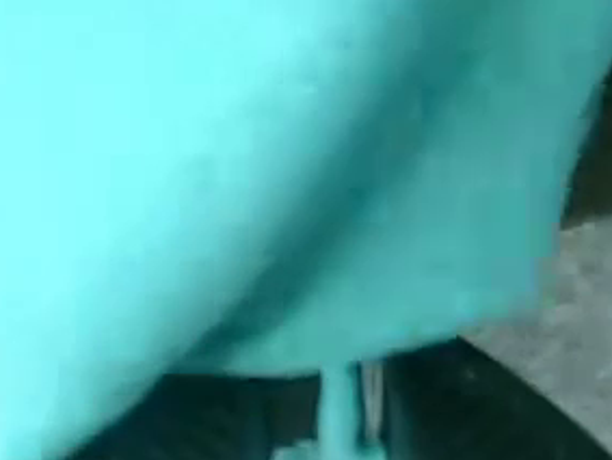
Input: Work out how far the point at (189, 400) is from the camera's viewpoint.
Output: about 111 millimeters
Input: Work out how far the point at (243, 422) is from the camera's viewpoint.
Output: about 109 millimeters
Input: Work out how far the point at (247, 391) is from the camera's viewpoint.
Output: about 113 millimeters
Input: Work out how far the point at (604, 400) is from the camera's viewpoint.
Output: about 145 millimeters
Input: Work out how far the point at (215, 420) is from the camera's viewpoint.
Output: about 108 millimeters
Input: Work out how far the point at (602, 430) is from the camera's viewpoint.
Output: about 148 millimeters
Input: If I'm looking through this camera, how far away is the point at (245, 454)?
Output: about 105 millimeters
